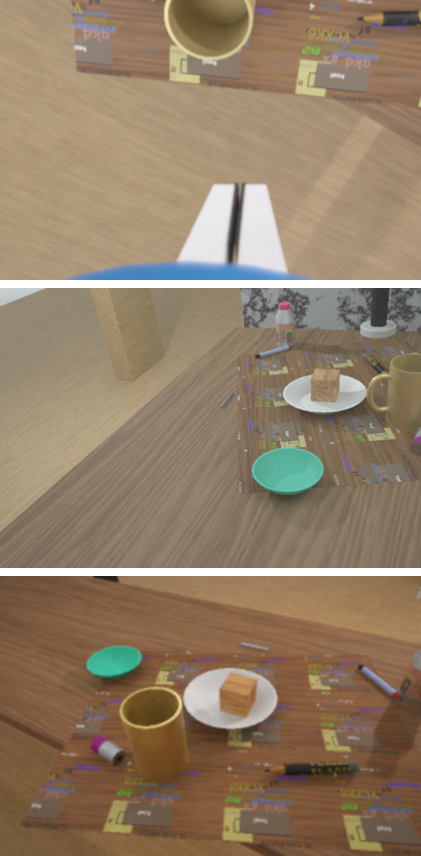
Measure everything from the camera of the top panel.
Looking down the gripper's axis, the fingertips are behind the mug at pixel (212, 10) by 16 inches.
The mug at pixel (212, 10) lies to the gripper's left.
